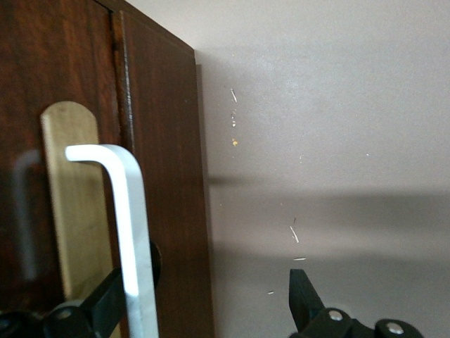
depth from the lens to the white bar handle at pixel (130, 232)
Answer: 5 inches
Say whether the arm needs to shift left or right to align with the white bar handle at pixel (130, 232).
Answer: left
